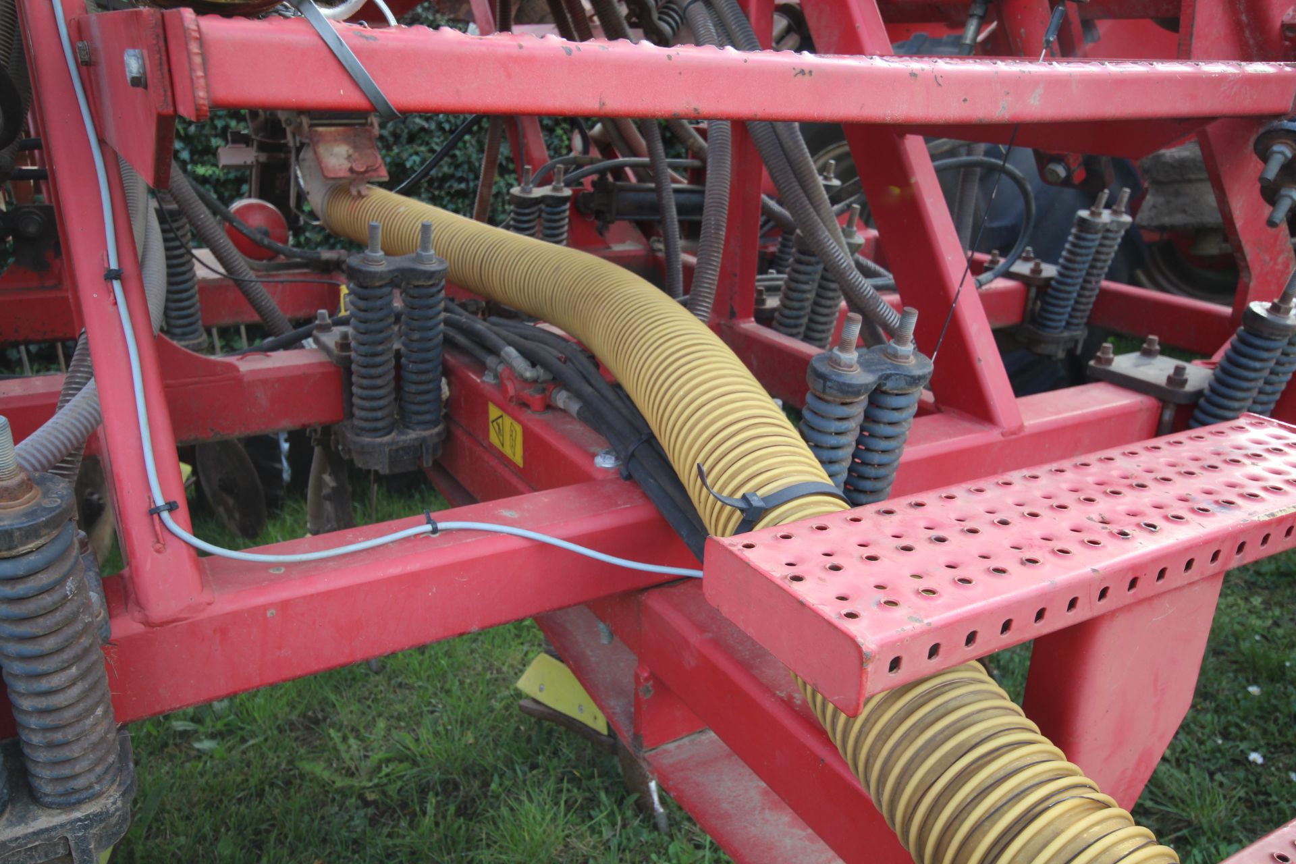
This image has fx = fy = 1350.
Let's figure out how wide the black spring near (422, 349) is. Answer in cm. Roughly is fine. My estimate is 6 cm.
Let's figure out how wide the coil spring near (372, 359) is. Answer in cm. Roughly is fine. My estimate is 6 cm.
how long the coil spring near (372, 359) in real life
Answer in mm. Maybe 225 mm.
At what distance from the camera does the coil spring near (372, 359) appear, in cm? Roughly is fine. Somewhere near 201 cm.
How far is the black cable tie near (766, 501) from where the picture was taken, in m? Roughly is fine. Depth: 1.44 m.
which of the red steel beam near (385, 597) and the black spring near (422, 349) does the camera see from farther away It's the black spring.
